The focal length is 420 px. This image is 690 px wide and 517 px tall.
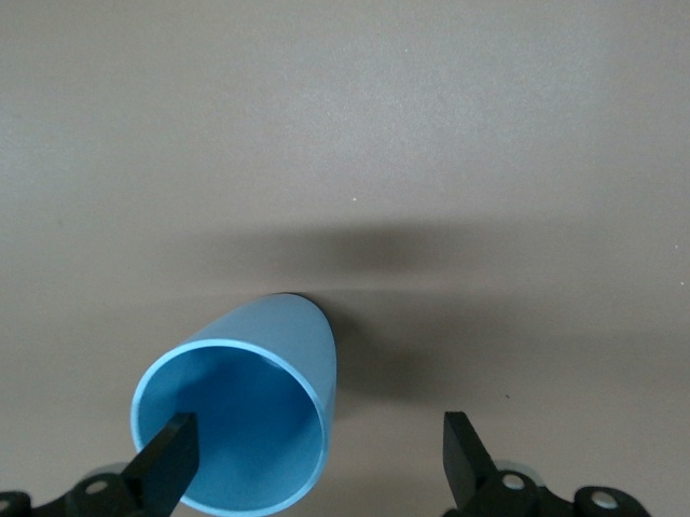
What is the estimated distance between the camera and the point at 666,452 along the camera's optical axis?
26.5cm

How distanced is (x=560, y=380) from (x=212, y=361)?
20.9 centimetres

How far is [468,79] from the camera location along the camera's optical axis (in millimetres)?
221

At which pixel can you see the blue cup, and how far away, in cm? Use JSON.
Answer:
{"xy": [243, 415], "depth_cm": 23.3}

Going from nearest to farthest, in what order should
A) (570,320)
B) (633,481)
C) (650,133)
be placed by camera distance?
(650,133) < (570,320) < (633,481)

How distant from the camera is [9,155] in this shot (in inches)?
9.92

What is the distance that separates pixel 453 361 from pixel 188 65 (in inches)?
9.20

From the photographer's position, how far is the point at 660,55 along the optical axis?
0.693ft

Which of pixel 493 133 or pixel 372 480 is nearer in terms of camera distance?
pixel 493 133

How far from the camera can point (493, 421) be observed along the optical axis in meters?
0.270

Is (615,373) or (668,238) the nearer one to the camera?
(668,238)

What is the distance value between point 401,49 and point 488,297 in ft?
0.487

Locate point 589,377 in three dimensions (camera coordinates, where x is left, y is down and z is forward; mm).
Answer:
(-149, 71, 257)

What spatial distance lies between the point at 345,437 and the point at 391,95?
0.218m

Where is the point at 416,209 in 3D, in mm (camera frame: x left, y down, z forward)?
(-39, -31, 240)

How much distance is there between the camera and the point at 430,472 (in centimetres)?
28.3

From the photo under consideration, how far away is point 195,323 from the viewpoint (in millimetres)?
270

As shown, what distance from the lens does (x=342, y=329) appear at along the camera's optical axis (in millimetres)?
263
